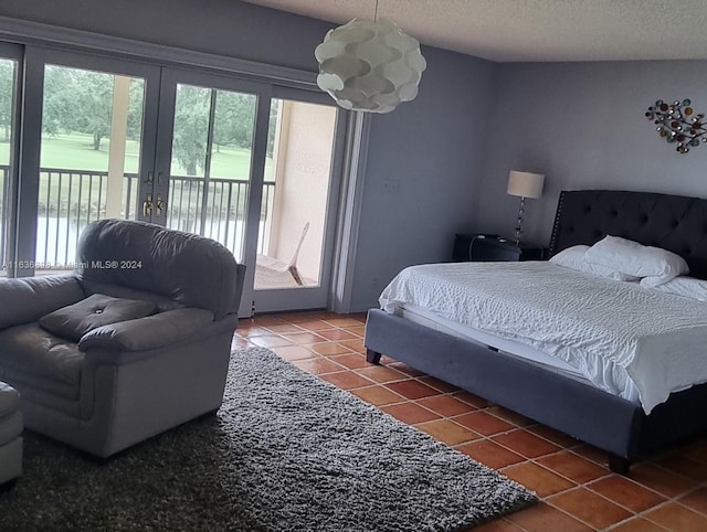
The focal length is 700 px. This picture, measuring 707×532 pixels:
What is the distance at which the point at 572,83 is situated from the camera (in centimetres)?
590

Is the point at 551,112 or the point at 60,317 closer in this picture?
the point at 60,317

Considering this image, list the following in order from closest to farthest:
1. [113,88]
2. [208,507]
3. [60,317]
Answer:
[208,507], [60,317], [113,88]

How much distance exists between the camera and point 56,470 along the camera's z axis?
2.82 meters

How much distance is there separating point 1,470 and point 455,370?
2.53 m

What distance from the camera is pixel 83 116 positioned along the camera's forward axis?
4.54 meters

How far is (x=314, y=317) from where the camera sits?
19.2 ft

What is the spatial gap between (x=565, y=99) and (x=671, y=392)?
324 centimetres

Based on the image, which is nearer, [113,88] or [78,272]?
[78,272]

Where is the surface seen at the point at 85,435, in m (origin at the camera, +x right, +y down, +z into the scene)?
(-1.11, 0.70, 2.90)

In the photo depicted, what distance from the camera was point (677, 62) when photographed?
5.17 m

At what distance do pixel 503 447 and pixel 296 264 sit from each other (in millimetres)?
2886

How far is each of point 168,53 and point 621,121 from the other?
3.47 metres

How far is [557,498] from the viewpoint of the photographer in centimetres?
313

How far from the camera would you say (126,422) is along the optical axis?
2934 mm

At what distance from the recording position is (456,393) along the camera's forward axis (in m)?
4.39

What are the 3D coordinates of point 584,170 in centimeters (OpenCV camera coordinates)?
(193, -80, 583)

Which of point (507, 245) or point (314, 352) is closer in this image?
point (314, 352)

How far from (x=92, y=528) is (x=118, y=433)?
1.70 ft

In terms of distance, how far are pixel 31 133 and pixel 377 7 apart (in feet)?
7.49

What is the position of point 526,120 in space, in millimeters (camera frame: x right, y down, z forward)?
(1558, -1309, 6309)

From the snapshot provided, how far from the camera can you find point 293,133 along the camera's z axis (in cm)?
568

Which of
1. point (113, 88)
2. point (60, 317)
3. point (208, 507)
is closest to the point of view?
point (208, 507)
